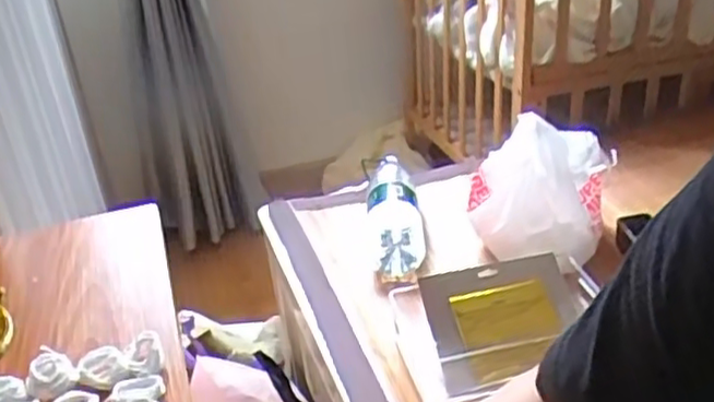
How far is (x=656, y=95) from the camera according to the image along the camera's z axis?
1.49m

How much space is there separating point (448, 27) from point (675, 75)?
47.4cm

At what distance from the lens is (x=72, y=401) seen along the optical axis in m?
0.45

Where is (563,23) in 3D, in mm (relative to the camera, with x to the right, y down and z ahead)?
(375, -322, 1353)

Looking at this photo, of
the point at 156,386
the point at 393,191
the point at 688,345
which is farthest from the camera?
the point at 393,191

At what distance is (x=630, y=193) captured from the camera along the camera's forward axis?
1282mm

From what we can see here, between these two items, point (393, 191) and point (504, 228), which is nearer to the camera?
point (504, 228)

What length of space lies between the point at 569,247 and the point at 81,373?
76.6cm

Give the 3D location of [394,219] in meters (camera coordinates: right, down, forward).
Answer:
(0.059, 0.028, 1.165)

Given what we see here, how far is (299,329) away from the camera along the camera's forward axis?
1311 mm

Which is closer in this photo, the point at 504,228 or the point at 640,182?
the point at 504,228

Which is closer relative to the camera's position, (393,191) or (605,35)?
(393,191)

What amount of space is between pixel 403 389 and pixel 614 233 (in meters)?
0.43

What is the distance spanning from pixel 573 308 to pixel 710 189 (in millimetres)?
708

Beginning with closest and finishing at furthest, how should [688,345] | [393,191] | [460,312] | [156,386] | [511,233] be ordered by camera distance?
[688,345]
[156,386]
[460,312]
[511,233]
[393,191]

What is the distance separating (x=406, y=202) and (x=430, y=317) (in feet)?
0.90

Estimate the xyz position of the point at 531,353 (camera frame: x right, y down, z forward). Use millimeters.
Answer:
(219, 192, 939)

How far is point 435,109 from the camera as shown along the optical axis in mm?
1851

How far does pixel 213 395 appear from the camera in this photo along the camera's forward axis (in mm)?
1202

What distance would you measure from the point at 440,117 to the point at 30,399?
4.895 feet

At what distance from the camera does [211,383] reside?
1193 mm

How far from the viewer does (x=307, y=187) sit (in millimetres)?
2375

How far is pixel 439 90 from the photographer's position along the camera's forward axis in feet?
6.00
